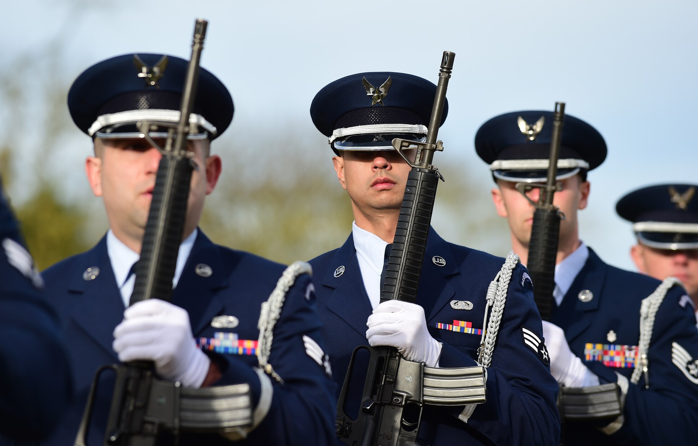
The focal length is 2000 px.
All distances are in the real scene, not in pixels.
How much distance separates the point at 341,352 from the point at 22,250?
3.83 m

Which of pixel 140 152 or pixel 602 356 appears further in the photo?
pixel 602 356

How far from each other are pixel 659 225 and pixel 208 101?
10.3 metres

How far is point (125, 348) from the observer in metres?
6.73

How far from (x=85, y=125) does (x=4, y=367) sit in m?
3.27

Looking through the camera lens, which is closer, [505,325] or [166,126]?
[166,126]

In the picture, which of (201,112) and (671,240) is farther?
(671,240)

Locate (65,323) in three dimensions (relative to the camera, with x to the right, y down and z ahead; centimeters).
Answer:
(-111, 39, 782)

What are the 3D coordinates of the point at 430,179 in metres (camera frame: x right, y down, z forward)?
(0.39, -0.21, 9.47)

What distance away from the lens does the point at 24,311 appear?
5993 mm

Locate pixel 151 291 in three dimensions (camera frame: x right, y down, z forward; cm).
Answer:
(-69, 24, 701)

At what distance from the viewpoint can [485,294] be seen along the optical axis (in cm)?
998

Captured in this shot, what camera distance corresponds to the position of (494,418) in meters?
9.16

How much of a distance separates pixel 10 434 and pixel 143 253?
1.37m

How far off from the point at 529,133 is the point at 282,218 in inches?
1491

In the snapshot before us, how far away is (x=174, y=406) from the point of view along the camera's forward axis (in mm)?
6863

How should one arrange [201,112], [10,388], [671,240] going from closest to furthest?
[10,388] < [201,112] < [671,240]

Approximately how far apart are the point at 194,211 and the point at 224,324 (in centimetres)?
48

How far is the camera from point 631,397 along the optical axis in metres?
11.8

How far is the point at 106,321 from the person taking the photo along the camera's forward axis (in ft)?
25.1

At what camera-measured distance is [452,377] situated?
8.96 metres

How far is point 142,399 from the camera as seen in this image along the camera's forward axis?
22.4 ft

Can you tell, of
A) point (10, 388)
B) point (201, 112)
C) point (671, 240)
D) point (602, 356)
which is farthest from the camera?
point (671, 240)
